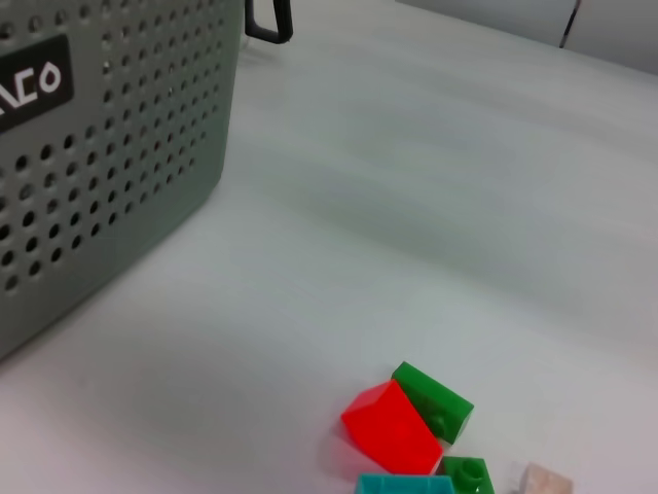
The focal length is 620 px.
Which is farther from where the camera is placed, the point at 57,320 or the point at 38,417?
the point at 57,320

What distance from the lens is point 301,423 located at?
0.233 metres

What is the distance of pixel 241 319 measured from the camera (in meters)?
0.273

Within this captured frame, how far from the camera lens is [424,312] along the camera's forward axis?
0.299 metres

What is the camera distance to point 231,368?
24.9 cm

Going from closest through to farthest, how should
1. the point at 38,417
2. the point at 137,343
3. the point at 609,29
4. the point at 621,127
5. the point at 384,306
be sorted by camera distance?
the point at 38,417
the point at 137,343
the point at 384,306
the point at 621,127
the point at 609,29

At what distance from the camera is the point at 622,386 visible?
0.280 m

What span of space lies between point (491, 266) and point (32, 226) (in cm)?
23.1

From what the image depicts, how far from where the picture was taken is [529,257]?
1.167 feet

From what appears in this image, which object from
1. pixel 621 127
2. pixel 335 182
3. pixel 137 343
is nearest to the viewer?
pixel 137 343

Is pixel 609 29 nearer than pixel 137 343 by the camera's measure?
No

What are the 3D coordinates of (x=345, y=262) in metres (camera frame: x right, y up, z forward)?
(0.012, -0.006, 0.320)

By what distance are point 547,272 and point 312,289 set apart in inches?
5.41

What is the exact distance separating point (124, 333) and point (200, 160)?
0.098m

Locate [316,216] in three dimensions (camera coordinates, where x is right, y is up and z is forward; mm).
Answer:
(-4, 19, 353)

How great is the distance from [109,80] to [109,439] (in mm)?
123

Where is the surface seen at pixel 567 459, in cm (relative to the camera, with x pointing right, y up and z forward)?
(9.3, -7.9, 24.1)

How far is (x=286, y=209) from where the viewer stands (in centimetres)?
35.4

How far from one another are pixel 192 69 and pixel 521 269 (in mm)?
201

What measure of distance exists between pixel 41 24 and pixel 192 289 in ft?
0.438

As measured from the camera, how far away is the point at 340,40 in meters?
0.629

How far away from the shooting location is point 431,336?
286mm
